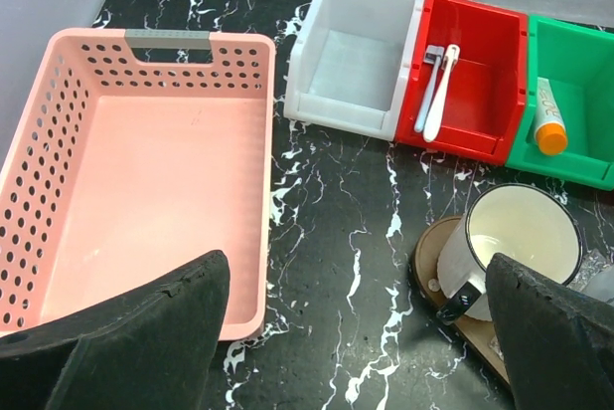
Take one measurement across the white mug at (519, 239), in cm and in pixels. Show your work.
Physical span ≈ 11.6 cm
Endpoints: (438, 280), (570, 215)
Span in the image = √((570 - 438)² + (280 - 215)²) = 147 px
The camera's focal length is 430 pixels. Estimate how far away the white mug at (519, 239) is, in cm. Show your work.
Depth = focal length · physical span / span in the image = 430 · 11.6 / 147 = 33.9 cm
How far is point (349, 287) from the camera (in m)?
0.407
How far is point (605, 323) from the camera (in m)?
0.083
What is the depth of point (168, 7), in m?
0.546
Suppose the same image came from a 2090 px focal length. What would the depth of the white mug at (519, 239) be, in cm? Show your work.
Depth = focal length · physical span / span in the image = 2090 · 11.6 / 147 = 164.9 cm
